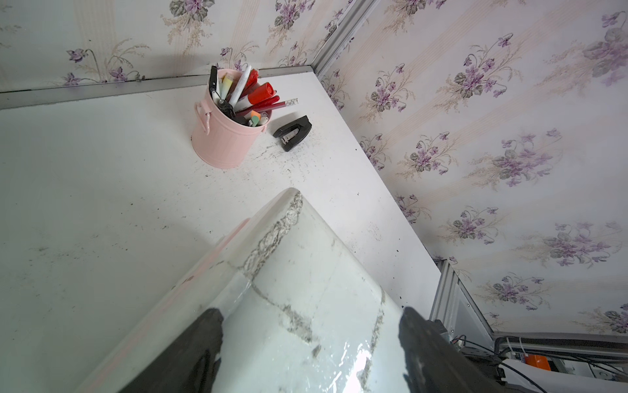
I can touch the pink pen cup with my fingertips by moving 12.5 cm to the left, 0.9 cm up and 25.6 cm forward.
